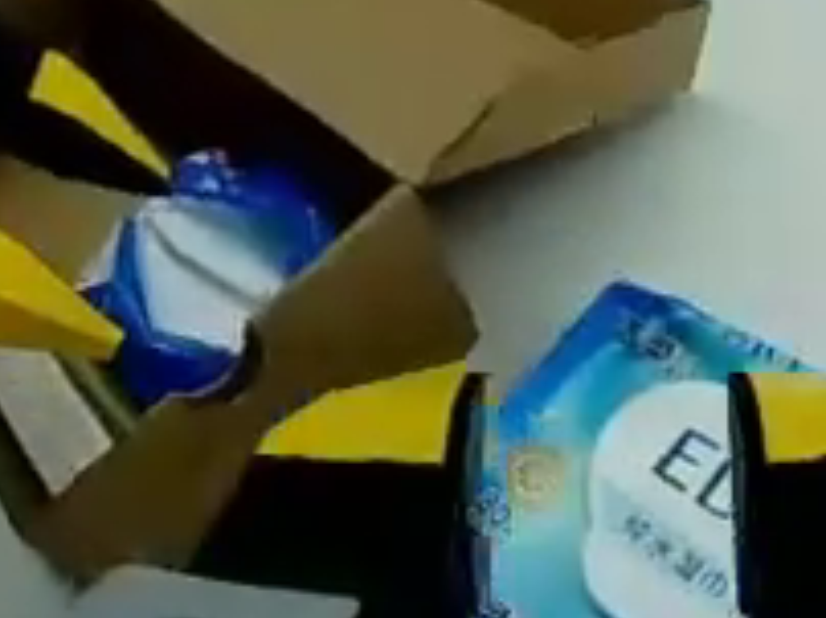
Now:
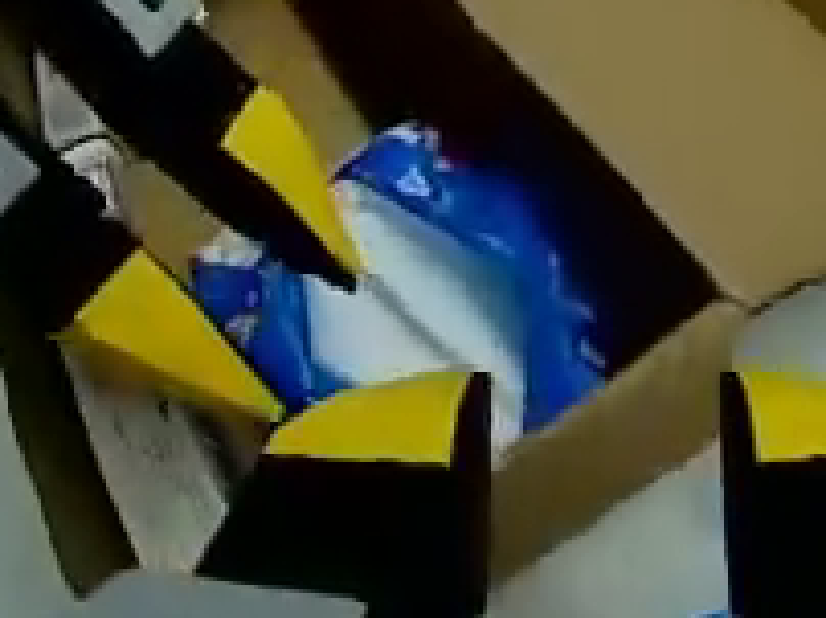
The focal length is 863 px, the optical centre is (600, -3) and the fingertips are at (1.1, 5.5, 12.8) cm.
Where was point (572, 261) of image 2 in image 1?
[322, 208]
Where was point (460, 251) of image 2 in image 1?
[241, 219]
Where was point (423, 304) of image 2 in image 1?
[223, 265]
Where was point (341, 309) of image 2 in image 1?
[165, 280]
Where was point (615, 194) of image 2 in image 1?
[339, 149]
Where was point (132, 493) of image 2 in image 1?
[31, 430]
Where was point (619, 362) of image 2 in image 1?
[329, 245]
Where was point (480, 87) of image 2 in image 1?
[245, 106]
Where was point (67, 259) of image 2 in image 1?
out of view
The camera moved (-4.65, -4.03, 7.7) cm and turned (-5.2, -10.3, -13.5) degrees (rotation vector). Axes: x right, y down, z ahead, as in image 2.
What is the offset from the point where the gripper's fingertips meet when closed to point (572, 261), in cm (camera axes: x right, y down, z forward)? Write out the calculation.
Match in image 1: (322, 208)
Lens distortion: noticeable, but triangulation still works here
Without the rotation = (322, 208) rotated by (5.2, 10.3, 13.5) degrees = (457, 71)
Shift in y = 71 − 261 = -190 px
Pixels from centre = 71 − (-3) = 74 px
Depth = (focal length × move down − pixels from centre × move ahead) ÷ shift = (863 × (-4.03) − 74 × 7.7) ÷ (-190) = (-3477.89 − 569.8) ÷ (-190) = -4047.69 ÷ (-190) = 21.3 cm
Right of the camera ≈ -0.7 cm
Down from the camera ≈ 6.7 cm
Offset = (right, down, depth) − fingertips = (-0.7, 6.7, 21.3) − (1.1, 5.5, 12.8) = (-1.8, 1.2, 8.5) cm
Between the fingers? no
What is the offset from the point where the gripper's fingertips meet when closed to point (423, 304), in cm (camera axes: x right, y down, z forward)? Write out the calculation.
Match in image 1: (223, 265)
Lens distortion: noticeable, but triangulation still works here
Without the rotation = (223, 265) rotated by (5.2, 10.3, 13.5) degrees = (362, 98)
Shift in y = 98 − 304 = -206 px
Pixels from centre = 98 − (-3) = 101 px
Depth = (focal length × move down − pixels from centre × move ahead) ÷ shift = (863 × (-4.03) − 101 × 7.7) ÷ (-206) = (-3477.89 − 777.7) ÷ (-206) = -4255.59 ÷ (-206) = 20.7 cm
Right of the camera ≈ -4.5 cm
Down from the camera ≈ 7.8 cm
Offset = (right, down, depth) − fingertips = (-4.5, 7.8, 20.7) − (1.1, 5.5, 12.8) = (-5.6, 2.3, 7.9) cm
Between the fingers? no
